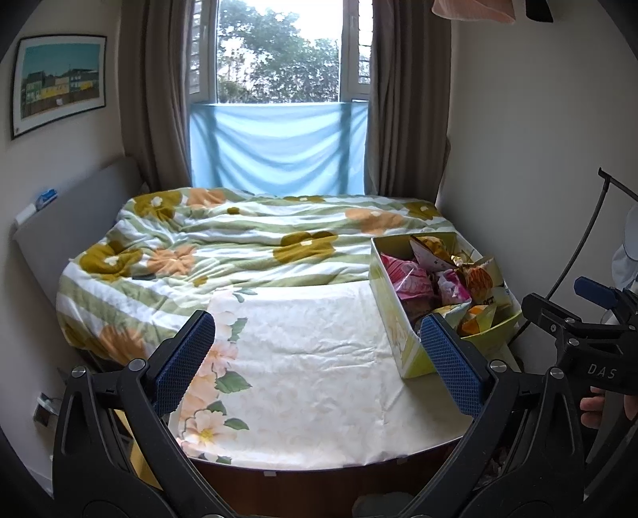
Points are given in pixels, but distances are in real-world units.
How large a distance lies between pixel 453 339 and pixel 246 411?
1.422 ft

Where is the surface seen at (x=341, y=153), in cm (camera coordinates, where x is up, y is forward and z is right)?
(64.4, 163.3, 16.0)

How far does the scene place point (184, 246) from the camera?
1162 millimetres

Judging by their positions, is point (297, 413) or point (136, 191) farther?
point (136, 191)

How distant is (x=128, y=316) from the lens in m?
0.74

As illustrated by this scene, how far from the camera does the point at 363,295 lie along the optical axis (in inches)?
25.45

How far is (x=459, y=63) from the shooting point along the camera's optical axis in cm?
96.8

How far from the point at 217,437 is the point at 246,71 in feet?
5.63

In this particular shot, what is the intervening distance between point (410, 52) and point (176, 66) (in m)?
1.30

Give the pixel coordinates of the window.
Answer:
(279, 52)

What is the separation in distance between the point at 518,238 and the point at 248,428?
3.983 ft

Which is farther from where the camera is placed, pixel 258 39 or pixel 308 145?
pixel 308 145

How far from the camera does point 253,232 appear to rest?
48.41 inches

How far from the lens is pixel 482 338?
0.36 metres

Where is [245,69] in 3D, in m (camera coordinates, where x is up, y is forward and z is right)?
(1.100, 1.207, -0.458)

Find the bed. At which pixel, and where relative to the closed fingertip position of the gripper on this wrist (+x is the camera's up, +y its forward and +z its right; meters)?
[256, 247], offset (0.025, 1.046, -0.303)

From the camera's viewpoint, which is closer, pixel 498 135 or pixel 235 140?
pixel 498 135

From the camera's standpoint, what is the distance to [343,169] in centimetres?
169.6

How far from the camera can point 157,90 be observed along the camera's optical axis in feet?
3.23
